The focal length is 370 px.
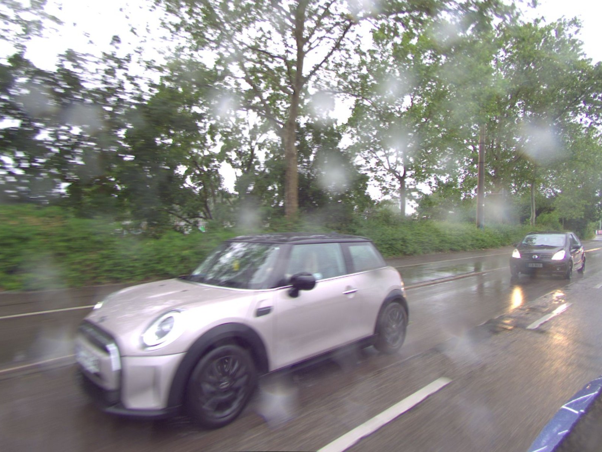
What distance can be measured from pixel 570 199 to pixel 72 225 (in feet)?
175

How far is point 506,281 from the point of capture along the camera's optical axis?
1058cm

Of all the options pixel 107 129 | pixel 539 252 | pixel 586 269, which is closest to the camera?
pixel 107 129

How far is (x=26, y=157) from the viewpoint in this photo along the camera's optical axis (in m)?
8.73

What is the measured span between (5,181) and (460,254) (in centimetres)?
1882

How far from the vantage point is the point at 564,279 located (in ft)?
38.1

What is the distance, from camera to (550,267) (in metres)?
12.0

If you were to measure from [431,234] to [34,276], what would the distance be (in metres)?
17.2

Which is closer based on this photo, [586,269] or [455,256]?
[586,269]

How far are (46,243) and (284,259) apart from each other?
575 centimetres

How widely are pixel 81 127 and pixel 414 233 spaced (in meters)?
14.9

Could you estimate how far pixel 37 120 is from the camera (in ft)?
32.6

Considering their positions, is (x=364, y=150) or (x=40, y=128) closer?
(x=40, y=128)

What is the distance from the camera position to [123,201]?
12.7 meters

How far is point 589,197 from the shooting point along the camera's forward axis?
4987cm

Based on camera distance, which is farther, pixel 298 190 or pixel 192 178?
pixel 192 178

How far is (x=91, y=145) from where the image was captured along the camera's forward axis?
8.49 m

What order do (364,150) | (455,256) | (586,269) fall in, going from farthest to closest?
(364,150) > (455,256) > (586,269)

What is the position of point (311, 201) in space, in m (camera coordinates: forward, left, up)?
(15.63, -0.44, 0.98)

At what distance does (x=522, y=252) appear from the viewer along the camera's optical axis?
41.4 feet

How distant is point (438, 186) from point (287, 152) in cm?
1068

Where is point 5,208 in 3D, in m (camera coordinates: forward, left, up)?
(7.74, 6.49, 0.36)

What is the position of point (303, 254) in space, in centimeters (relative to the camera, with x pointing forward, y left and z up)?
(371, -2, -27)
